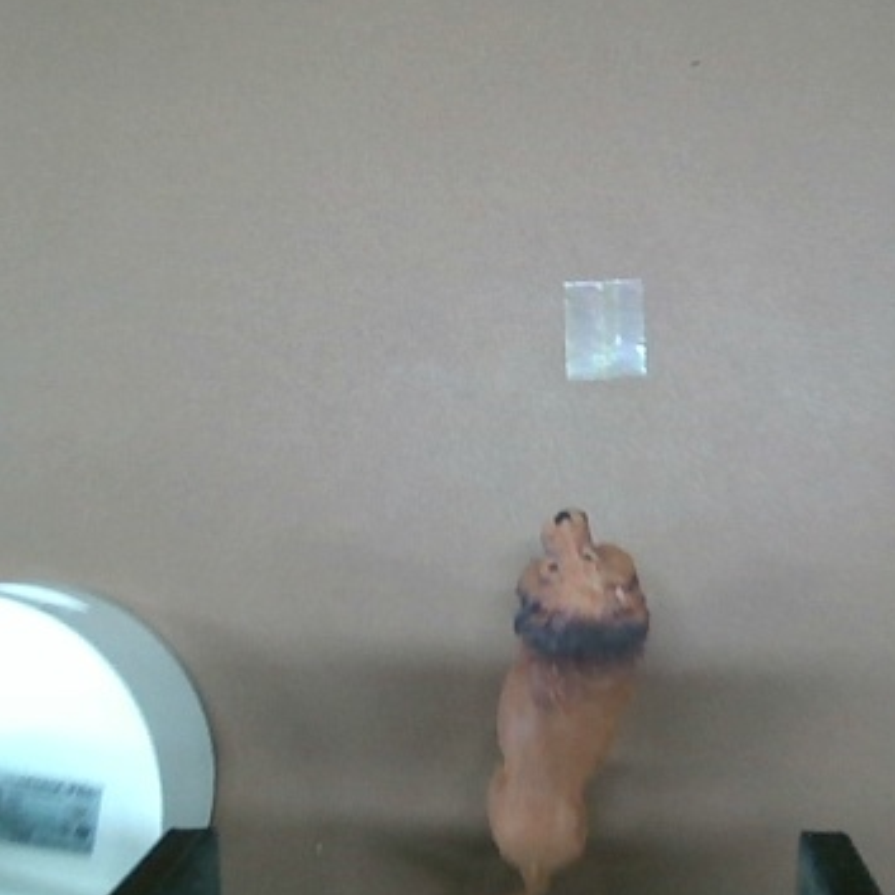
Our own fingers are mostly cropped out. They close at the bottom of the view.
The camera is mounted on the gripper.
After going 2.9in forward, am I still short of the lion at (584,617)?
no
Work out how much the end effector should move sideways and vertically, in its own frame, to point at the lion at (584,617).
right 0.5in / up 1.1in
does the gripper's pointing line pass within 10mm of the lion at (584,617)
no
